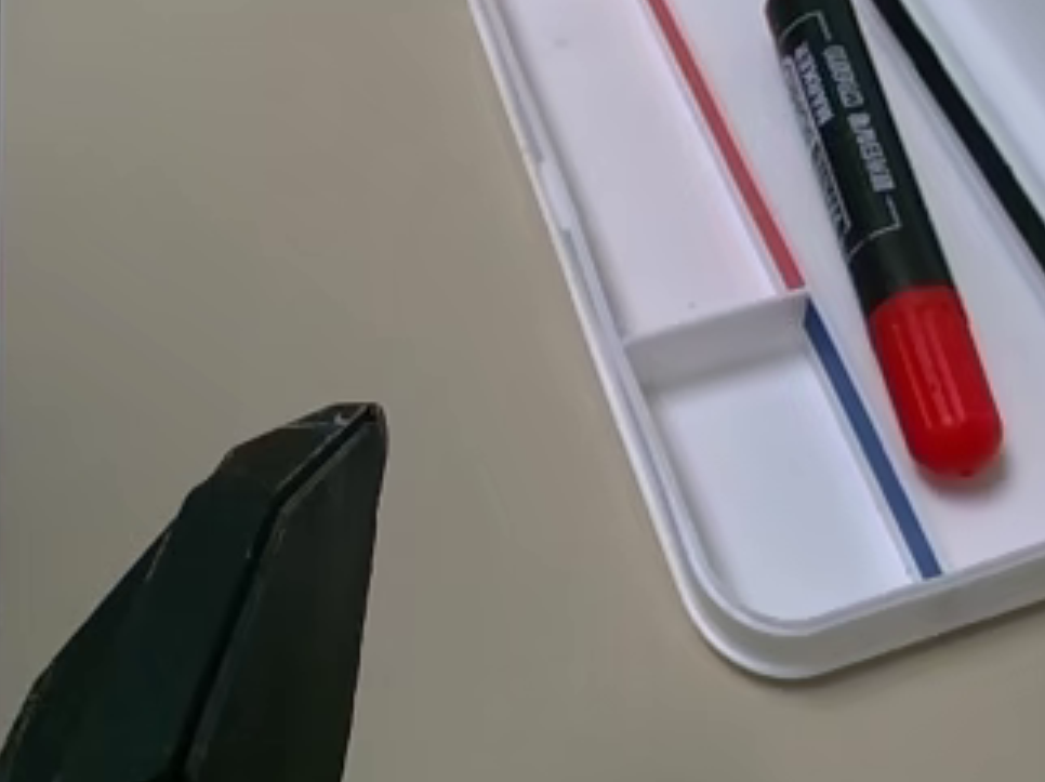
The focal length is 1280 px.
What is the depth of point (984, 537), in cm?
21.0
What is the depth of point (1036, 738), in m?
0.197
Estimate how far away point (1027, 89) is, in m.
0.251
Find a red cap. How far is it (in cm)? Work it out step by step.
Position in the image: (923, 342)
Endpoints: (907, 294), (968, 476)
Size in pixels = √((968 − 907)² + (476 − 294)²) = 192 px
Real size ≈ 3.4 cm
Distance = focal length × real size ÷ size in pixels = 1280 × 3.4 ÷ 192 = 22.7 cm
